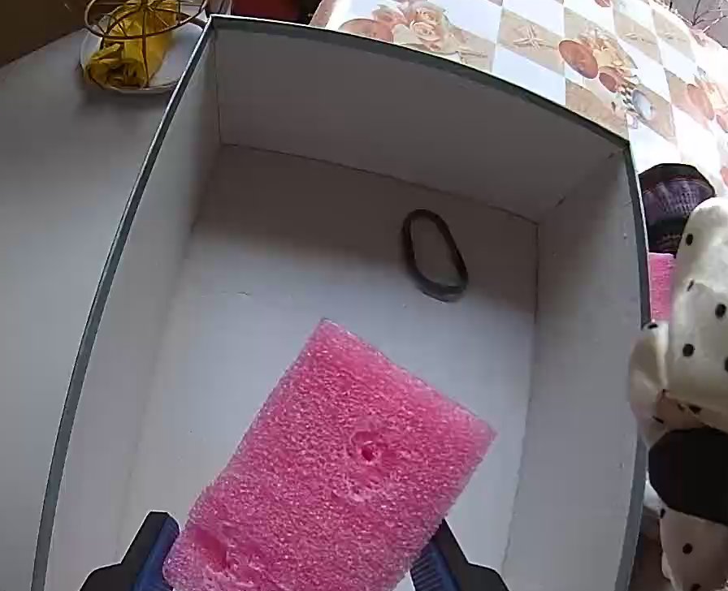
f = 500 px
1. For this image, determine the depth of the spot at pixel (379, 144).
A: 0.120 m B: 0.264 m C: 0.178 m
B
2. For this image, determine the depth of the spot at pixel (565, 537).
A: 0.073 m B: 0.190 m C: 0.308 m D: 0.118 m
B
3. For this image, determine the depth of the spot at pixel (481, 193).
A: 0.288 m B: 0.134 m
A
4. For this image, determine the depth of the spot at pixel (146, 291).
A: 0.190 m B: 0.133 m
A
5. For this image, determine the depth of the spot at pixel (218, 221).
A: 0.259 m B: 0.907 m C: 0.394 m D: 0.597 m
A
